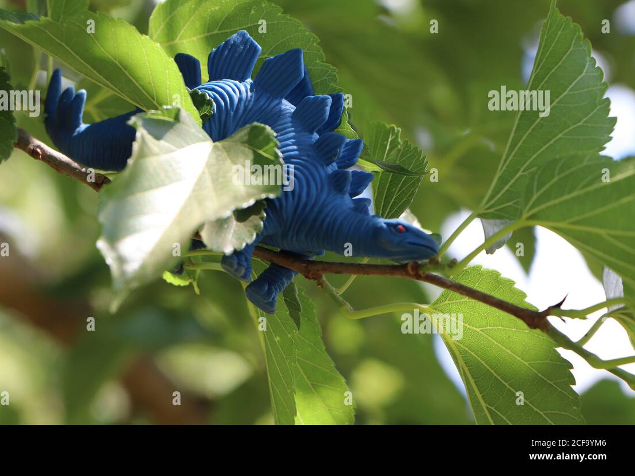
What's the straight distance from the tree branch near (309,266) over to the blurred leaf near (175,191)? [mm]
About 81 mm
Which is nearest the camera out of the blue dinosaurier toy near (298,147) and the blurred leaf near (175,191)?
The blurred leaf
I'd like the distance from the camera to the green leaf near (102,55). [mm]
About 421 mm
